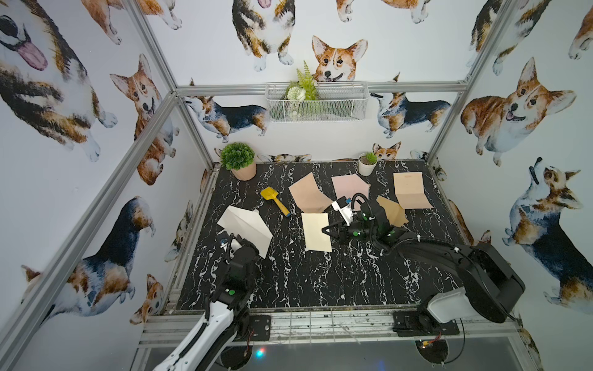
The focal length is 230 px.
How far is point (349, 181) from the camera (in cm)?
116.7
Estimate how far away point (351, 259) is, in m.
0.902
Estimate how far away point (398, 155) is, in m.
1.266
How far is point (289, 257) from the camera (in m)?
0.911
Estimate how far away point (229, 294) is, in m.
0.611
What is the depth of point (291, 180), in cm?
116.9
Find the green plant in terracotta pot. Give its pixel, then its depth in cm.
(238, 158), 103.6 cm
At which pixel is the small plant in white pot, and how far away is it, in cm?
(367, 161), 113.1 cm
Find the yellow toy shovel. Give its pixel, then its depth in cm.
(269, 193), 108.9 cm
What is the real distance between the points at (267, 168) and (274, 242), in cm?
42.5
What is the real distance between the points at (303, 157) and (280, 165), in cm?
13.3
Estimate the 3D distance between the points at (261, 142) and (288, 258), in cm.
60.3
